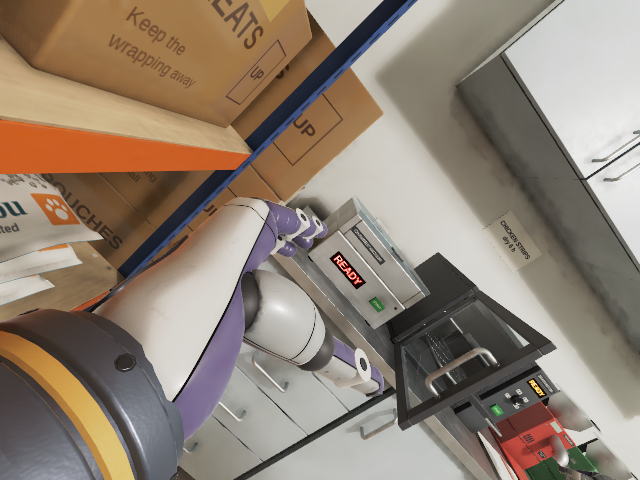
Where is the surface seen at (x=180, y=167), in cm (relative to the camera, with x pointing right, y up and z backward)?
(-16.7, 8.7, -31.7)

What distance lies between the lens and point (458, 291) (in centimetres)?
74.6

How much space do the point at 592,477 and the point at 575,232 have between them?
2.375 ft

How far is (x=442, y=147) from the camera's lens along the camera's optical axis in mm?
1017

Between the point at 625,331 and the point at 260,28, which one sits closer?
the point at 260,28

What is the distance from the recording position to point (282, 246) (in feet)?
0.727

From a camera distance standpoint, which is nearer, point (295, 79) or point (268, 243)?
point (268, 243)

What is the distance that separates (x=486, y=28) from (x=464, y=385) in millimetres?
1127

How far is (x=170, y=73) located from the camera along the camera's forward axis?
0.832 ft

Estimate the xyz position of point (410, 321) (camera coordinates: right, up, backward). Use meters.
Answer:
(0.270, -0.243, -0.787)

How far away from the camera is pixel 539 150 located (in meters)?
0.811

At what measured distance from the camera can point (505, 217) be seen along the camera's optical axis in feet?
3.491

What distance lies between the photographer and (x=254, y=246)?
0.111 m

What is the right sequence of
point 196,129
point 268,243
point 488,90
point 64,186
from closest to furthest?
point 268,243 → point 196,129 → point 64,186 → point 488,90

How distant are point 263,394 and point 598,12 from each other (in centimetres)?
127.9

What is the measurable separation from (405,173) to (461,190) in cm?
23.4

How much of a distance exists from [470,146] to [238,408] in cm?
118.8

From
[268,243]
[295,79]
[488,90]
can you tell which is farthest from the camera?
[488,90]

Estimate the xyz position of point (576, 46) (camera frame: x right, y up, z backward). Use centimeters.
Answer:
(63.9, 48.2, -65.7)

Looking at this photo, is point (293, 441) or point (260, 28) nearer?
point (260, 28)

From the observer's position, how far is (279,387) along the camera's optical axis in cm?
66.8

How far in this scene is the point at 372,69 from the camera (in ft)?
3.173

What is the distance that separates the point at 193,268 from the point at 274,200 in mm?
560
